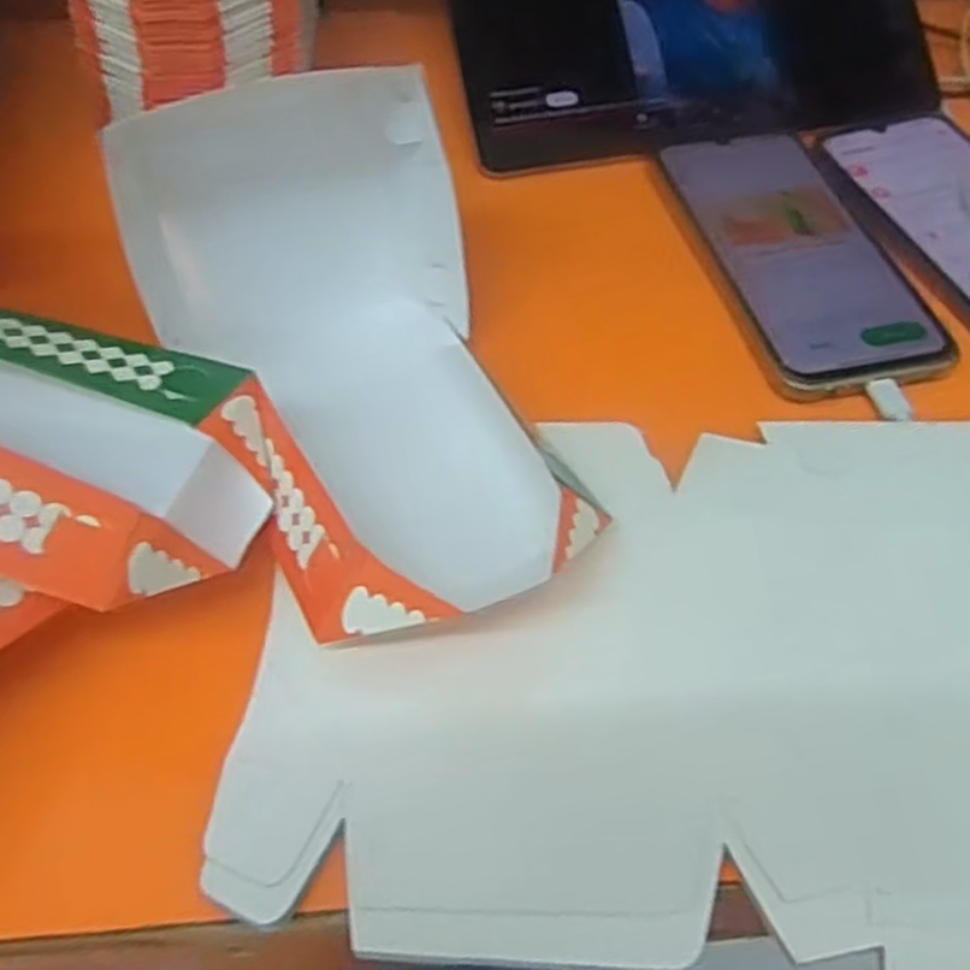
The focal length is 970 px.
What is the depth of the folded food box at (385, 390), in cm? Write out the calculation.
Edges: (235, 86), (457, 615)
Physical span parallel to the image plane ≈ 19.7 cm
Span in pixels = √((457 − 235)² + (615 − 86)²) = 574 px
Distance from the camera = focal length × physical span / span in pixels = 970 × 19.7 / 574 = 33.3 cm
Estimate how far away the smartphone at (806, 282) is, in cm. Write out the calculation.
Edges: (698, 142), (879, 378)
Physical span parallel to the image plane ≈ 13.5 cm
Span in pixels = √((879 − 698)² + (378 − 142)²) = 297 px
Distance from the camera = focal length × physical span / span in pixels = 970 × 13.5 / 297 = 44.1 cm
